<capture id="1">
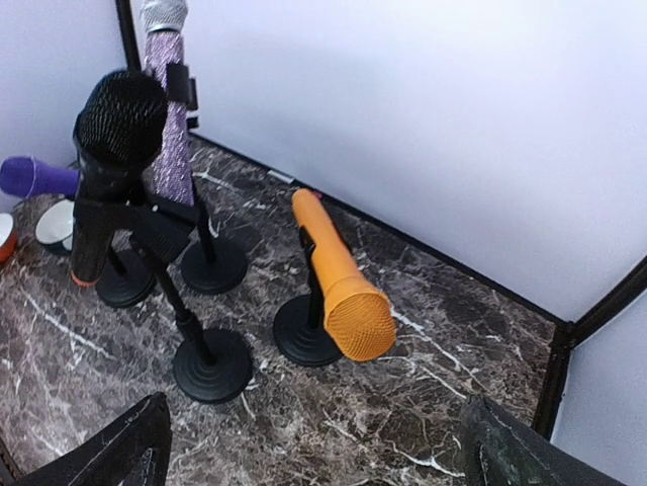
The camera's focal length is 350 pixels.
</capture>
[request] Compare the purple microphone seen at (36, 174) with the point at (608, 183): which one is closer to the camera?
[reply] the purple microphone seen at (36, 174)
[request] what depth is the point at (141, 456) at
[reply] 3.0 inches
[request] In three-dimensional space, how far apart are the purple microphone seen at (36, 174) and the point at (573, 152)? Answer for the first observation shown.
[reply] 25.2 inches
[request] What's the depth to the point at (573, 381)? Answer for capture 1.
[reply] 17.8 inches
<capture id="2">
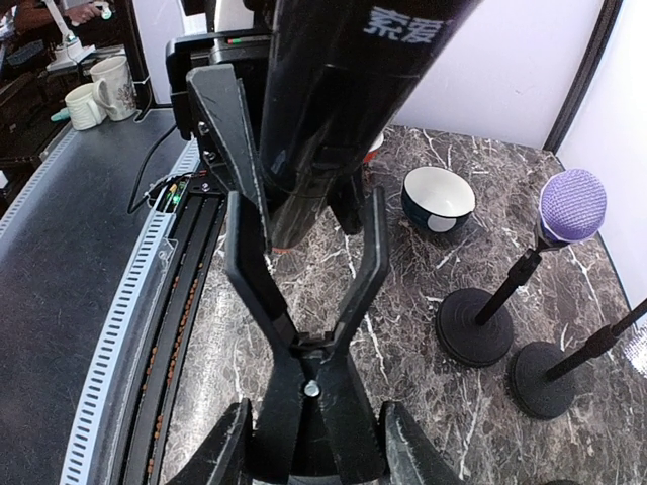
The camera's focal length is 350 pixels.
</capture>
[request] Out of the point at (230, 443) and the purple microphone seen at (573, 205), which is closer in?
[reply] the point at (230, 443)
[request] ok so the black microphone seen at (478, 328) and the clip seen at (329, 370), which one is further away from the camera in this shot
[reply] the black microphone
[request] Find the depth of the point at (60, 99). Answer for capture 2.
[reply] 94.0 inches
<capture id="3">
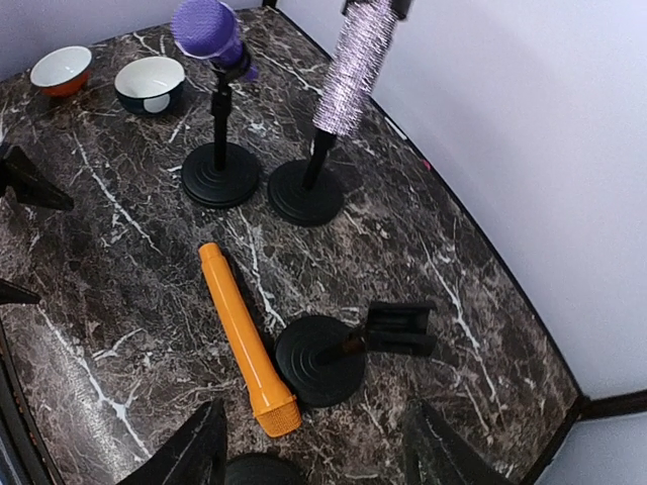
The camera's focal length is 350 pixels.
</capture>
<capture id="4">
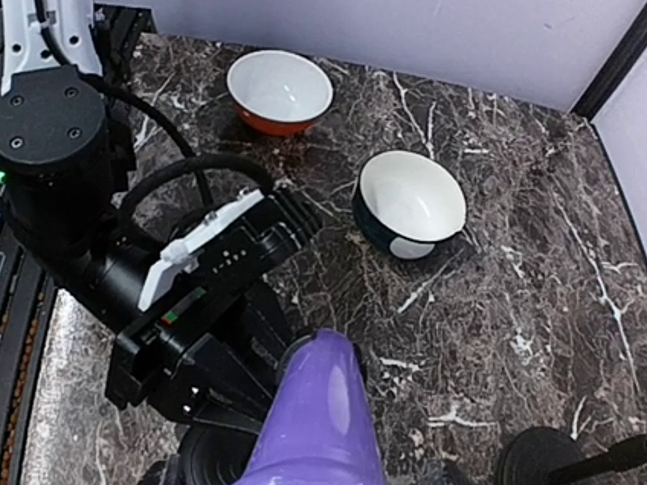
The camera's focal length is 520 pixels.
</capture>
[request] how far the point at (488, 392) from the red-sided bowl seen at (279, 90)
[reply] 15.5 inches
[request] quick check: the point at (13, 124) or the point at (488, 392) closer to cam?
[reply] the point at (13, 124)
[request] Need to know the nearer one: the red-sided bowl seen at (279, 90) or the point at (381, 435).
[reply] the point at (381, 435)
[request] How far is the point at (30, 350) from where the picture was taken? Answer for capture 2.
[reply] 14.1 inches
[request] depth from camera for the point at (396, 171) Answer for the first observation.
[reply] 22.6 inches
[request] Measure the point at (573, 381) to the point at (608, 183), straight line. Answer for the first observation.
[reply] 13.2 inches
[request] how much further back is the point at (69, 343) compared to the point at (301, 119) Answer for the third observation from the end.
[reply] 11.7 inches
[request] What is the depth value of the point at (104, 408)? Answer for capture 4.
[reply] 15.1 inches
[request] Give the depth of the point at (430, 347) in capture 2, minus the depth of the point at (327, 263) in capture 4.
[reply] -4.0 inches
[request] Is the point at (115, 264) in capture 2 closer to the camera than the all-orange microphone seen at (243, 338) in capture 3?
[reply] no
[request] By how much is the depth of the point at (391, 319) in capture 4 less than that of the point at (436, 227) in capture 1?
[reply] 4.2 inches
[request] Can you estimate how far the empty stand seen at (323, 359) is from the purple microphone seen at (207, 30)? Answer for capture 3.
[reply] 12.8 inches
